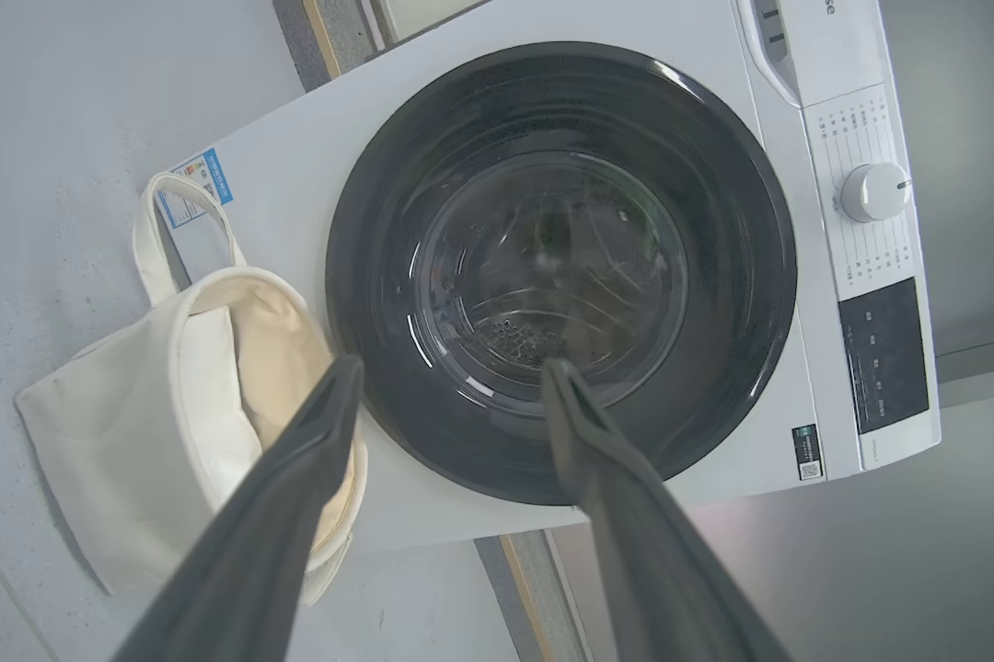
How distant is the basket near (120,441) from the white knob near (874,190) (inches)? 27.8 in
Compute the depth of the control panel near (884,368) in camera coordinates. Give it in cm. 45.9 cm
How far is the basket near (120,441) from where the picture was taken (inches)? 14.5 in
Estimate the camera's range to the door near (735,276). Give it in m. 0.430 m
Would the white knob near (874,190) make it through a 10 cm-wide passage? yes
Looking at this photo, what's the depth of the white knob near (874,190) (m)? 0.406 m
